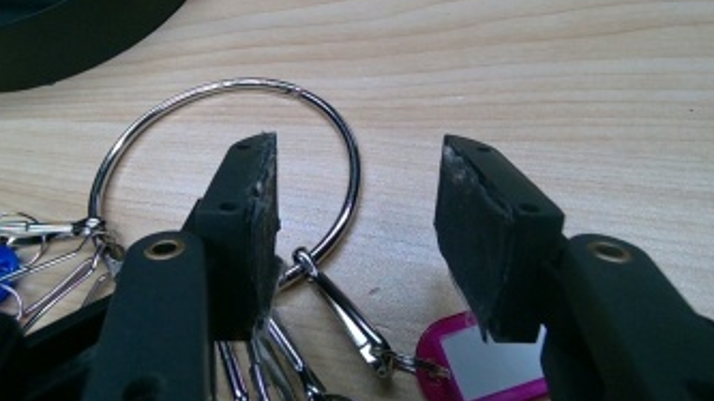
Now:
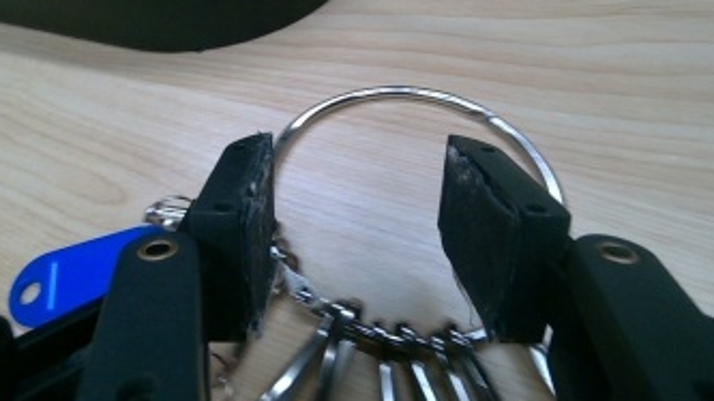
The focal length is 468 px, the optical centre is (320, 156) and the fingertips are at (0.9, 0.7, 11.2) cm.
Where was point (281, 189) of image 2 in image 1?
[117, 190]
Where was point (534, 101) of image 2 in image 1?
[345, 72]
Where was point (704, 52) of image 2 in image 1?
[493, 2]
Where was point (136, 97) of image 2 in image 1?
out of view
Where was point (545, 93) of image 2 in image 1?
[354, 63]
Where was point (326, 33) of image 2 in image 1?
[167, 46]
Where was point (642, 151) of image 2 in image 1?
[434, 97]
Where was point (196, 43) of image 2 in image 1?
[50, 75]
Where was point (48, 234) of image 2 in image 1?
out of view
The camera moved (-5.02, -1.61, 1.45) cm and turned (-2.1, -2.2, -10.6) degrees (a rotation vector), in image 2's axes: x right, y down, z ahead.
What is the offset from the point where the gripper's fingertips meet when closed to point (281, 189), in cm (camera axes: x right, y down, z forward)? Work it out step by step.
Match in image 1: (117, 190)
Lens distortion: small
Without the rotation = (117, 190) rotated by (2.1, 2.2, 10.6) degrees = (137, 137)
Parallax in x = 137 - 281 = -144 px
Pixels from centre = 137 - 320 = -183 px
Depth = (focal length * move right - pixels from centre * move ahead) / parallax = (468 * (-5.02) - (-183) * 1.45) / (-144) = (-2349.36 - (-265.35)) / (-144) = -2084.01 / (-144) = 14.5 cm
Right of the camera = (x - centre x) * depth / focal length = (281 - 320) * 14.5 / 468 = -1.2 cm
Down from the camera = (y - centre y) * depth / focal length = (189 - 156) * 14.5 / 468 = 1.0 cm
Offset = (right, down, depth) - fingertips = (-1.2, 1.0, 14.5) - (0.9, 0.7, 11.2) = (-2.1, 0.3, 3.3) cm
Between the fingers? no
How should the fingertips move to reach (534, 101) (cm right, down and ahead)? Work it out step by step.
Match in image 1: (345, 72)
Lens distortion: small
Without the rotation = (345, 72) rotated by (2.1, 2.2, 10.6) degrees = (380, 62)
Parallax in x = 380 - 534 = -154 px
Pixels from centre = 380 - 320 = 60 px
Depth = (focal length * move right - pixels from centre * move ahead) / parallax = (468 * (-5.02) - 60 * 1.45) / (-154) = (-2349.36 - 87) / (-154) = -2436.36 / (-154) = 15.8 cm
Right of the camera = (x - centre x) * depth / focal length = (534 - 320) * 15.8 / 468 = 7.2 cm
Down from the camera = (y - centre y) * depth / focal length = (101 - 156) * 15.8 / 468 = -1.9 cm
Offset = (right, down, depth) - fingertips = (7.2, -1.9, 15.8) - (0.9, 0.7, 11.2) = (6.3, -2.6, 4.6) cm
Between the fingers? no
